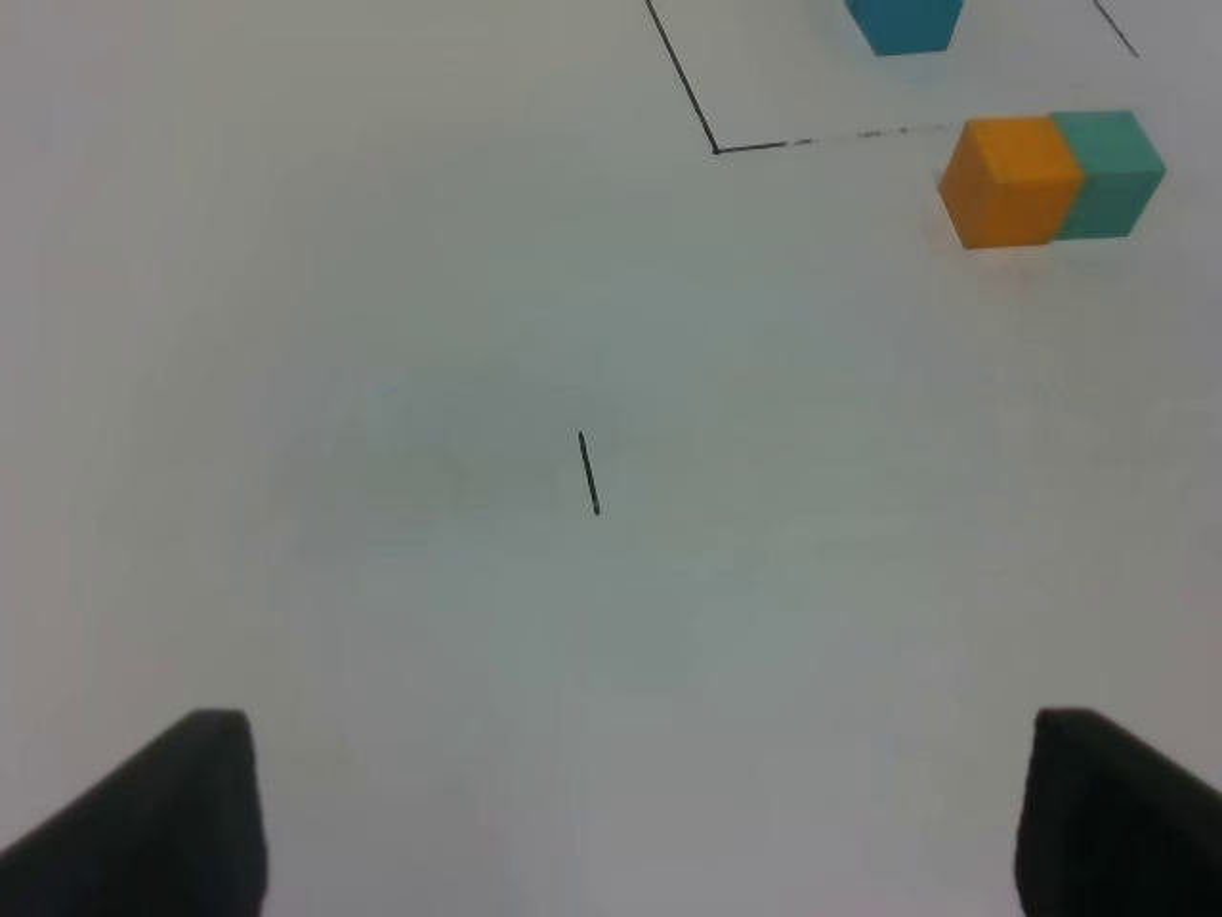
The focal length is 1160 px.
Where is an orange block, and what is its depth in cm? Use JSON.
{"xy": [1012, 182], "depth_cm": 49.4}
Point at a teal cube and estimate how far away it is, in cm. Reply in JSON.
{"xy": [1117, 157], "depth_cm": 50.1}
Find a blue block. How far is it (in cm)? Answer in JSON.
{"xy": [898, 27], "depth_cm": 58.0}
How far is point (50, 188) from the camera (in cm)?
50.3
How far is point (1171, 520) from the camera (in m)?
0.44
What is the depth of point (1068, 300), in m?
0.50
